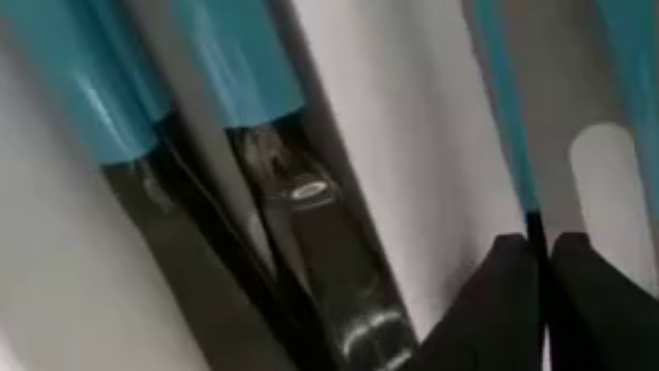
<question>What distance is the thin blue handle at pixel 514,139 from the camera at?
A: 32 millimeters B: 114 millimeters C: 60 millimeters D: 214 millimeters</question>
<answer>B</answer>
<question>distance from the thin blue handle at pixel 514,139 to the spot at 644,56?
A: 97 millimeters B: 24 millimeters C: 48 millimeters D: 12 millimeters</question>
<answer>B</answer>
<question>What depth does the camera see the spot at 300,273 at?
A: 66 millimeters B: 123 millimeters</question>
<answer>B</answer>
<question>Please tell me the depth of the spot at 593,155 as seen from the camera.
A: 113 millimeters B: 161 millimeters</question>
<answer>A</answer>
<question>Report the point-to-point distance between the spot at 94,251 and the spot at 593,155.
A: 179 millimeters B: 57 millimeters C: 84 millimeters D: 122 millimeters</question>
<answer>C</answer>
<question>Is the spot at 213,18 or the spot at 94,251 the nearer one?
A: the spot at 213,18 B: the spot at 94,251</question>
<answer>A</answer>
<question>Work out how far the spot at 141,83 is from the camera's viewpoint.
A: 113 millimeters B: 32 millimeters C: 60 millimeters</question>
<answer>A</answer>
